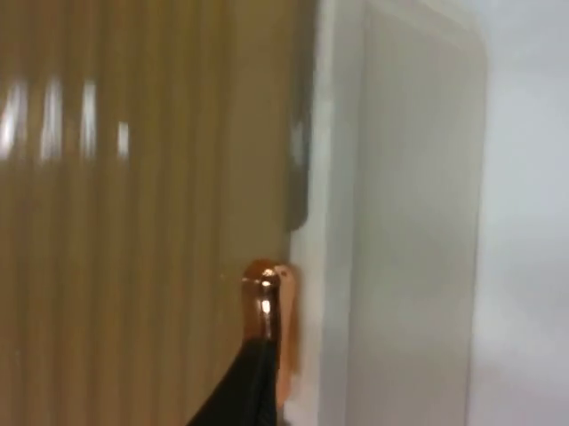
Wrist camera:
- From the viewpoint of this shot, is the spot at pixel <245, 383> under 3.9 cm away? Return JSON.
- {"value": false}
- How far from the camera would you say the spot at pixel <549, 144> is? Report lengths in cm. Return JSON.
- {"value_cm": 23.4}
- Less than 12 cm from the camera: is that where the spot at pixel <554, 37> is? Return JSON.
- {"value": false}
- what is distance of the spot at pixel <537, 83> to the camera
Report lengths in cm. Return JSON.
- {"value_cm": 23.7}
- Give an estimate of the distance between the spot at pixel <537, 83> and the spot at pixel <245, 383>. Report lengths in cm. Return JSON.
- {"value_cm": 20.3}
